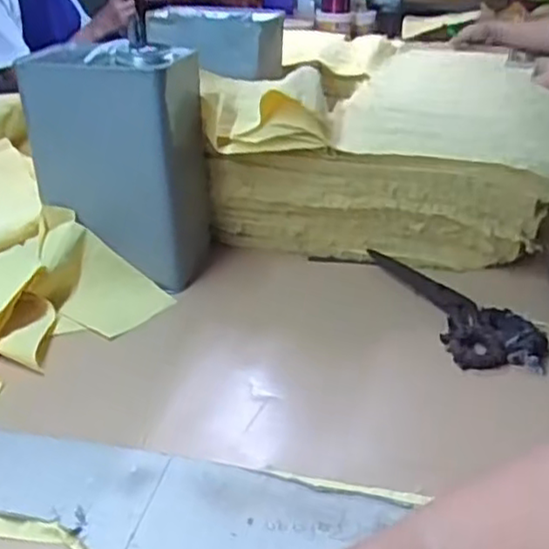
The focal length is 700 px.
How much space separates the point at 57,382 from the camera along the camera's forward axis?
588 millimetres

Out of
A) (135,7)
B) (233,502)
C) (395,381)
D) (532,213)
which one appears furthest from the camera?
(135,7)

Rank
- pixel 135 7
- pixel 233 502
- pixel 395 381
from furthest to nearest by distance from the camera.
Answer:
pixel 135 7
pixel 395 381
pixel 233 502

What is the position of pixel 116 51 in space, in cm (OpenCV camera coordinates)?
(-15.1, -21.2, 66.7)

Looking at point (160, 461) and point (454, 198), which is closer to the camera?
point (160, 461)

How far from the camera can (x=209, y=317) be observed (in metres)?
0.667

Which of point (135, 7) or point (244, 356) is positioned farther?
point (135, 7)

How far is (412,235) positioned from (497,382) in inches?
7.80

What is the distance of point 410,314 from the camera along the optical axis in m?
0.664

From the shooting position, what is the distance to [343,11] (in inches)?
65.20

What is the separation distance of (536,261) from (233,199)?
325mm

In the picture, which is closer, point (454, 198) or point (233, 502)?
point (233, 502)

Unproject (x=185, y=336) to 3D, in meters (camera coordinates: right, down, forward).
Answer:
(-0.083, 0.058, 0.642)

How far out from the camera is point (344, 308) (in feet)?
2.211

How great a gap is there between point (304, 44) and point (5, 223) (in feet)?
1.746

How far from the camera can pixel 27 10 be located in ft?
5.056

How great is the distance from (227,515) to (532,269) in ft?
1.478

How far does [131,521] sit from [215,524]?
5.5 cm

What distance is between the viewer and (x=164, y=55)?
0.664 m

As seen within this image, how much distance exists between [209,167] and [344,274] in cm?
18.2

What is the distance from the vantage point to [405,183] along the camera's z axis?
69.4 centimetres

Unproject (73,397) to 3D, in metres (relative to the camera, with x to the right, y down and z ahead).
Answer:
(-0.168, 0.103, 0.575)

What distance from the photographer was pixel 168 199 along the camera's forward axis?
0.681 meters
